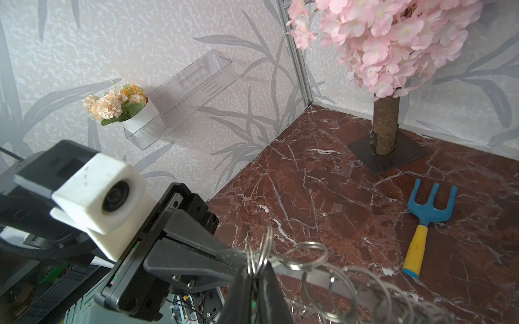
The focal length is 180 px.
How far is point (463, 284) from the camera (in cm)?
33.0
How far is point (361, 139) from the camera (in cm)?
60.6
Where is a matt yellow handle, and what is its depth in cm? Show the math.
Position in the image: (417, 246)
Opposite edges: (409, 275), (422, 225)
Size in pixels = √((422 − 409)² + (275 − 225)²) = 52 px
Real size ≈ 10.3 cm
Distance = focal length × real size ÷ size in pixels = 180 × 10.3 ÷ 52 = 35.7 cm
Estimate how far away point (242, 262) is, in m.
0.089
